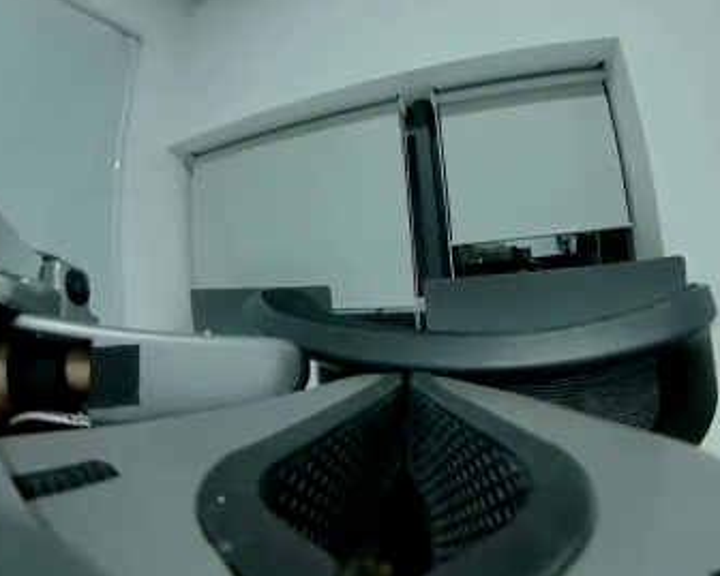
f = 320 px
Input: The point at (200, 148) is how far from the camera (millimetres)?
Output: 1599 millimetres
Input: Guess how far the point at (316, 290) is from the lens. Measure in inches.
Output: 45 inches
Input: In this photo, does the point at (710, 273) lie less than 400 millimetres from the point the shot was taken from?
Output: no
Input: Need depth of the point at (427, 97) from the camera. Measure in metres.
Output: 1.12 metres
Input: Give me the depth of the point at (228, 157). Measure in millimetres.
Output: 1545 millimetres
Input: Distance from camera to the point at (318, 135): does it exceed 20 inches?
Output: yes
